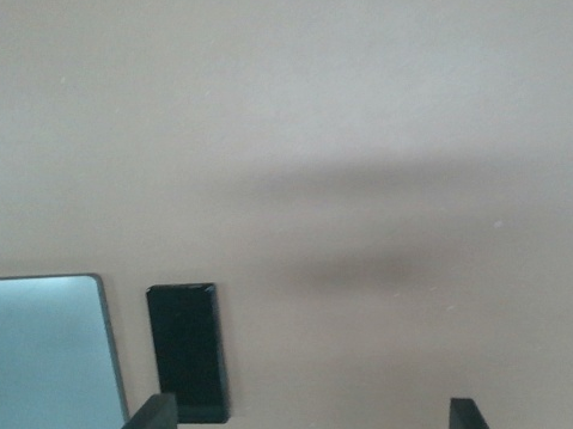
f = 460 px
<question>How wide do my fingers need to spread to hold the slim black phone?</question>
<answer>approximately 74 mm</answer>
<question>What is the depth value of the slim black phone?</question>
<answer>approximately 483 mm</answer>
